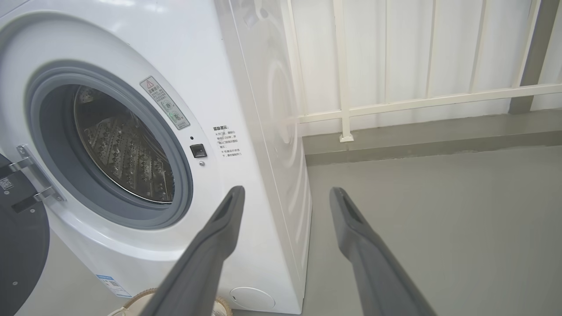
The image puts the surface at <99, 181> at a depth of 0.513m.
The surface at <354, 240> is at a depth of 0.077m.
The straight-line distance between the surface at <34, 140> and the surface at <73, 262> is 0.762m.
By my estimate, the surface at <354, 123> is 1.245m from the camera.
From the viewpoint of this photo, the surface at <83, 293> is 0.734m away.
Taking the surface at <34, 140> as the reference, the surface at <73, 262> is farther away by 0.480m.
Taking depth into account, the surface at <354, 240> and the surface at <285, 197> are 0.368m apart.
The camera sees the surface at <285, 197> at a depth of 0.444m.
